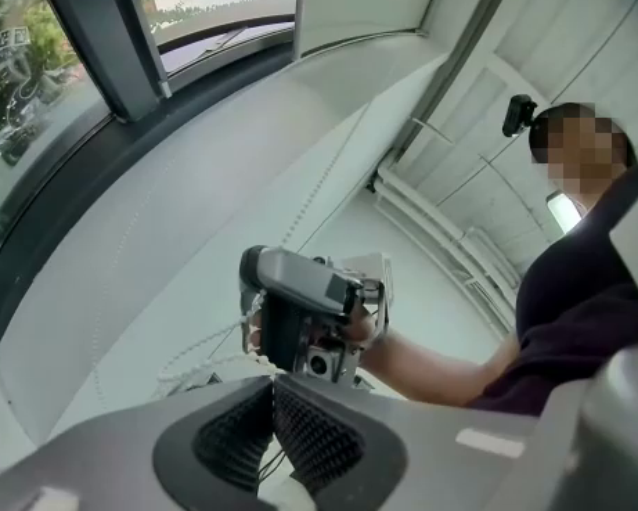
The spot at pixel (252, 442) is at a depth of 74 mm.
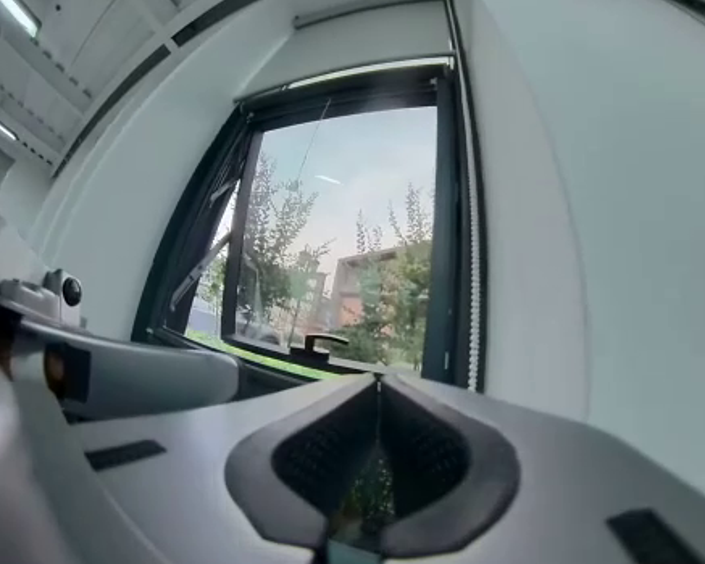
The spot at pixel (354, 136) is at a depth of 664 mm.
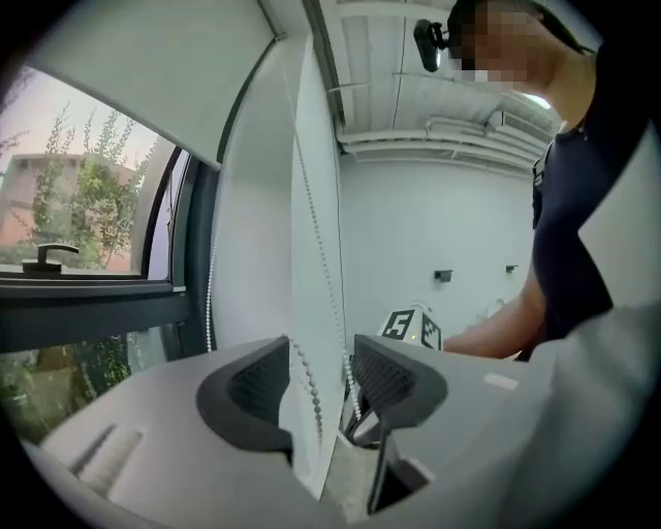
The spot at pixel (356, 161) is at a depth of 1801 mm.
